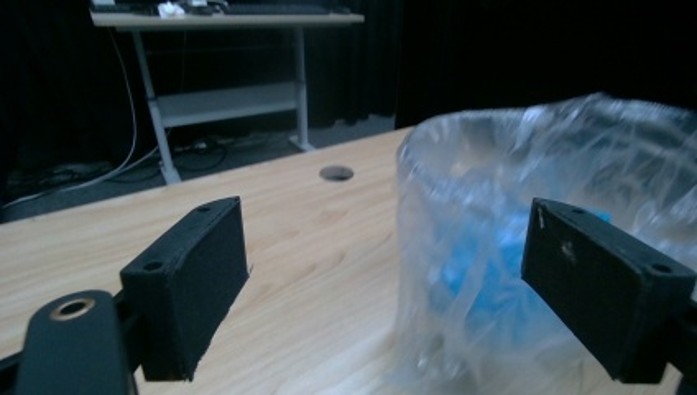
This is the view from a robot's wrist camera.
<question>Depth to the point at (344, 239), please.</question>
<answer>0.386 m.</answer>
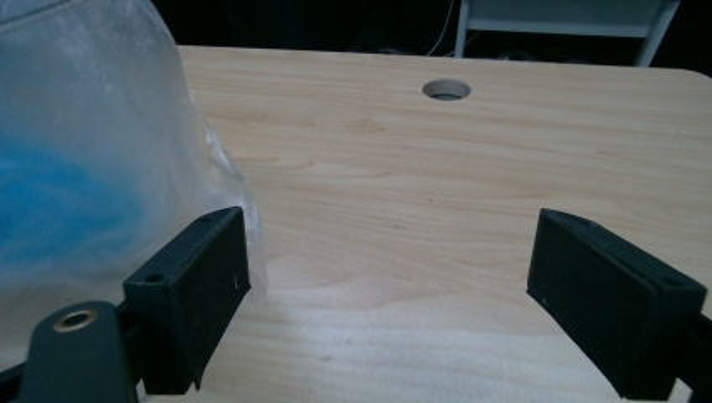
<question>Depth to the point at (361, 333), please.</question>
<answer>0.189 m.</answer>
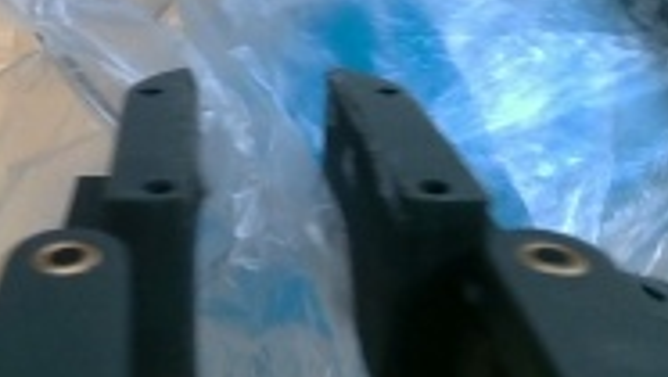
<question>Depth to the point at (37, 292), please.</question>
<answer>0.064 m.</answer>
